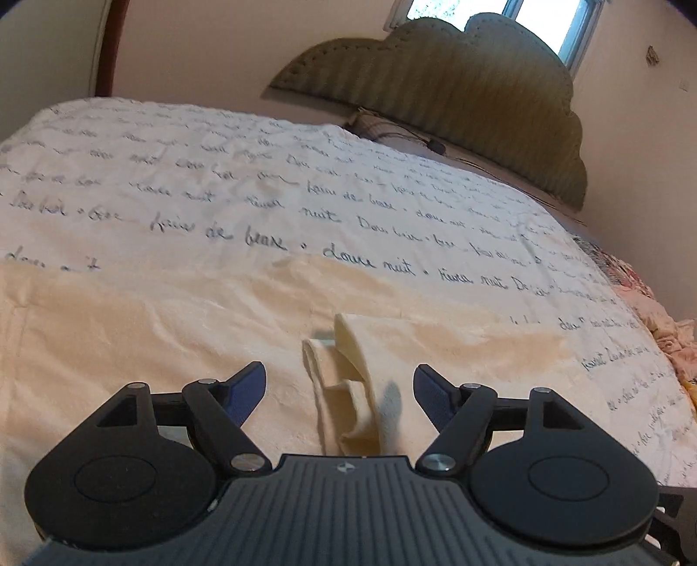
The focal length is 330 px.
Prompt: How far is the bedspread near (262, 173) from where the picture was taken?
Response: ~36.0 centimeters.

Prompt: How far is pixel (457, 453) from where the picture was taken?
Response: ~6.4 centimeters.

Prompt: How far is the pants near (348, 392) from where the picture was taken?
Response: ~16.4 centimeters.

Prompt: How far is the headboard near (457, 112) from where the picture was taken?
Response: ~128.6 centimeters.

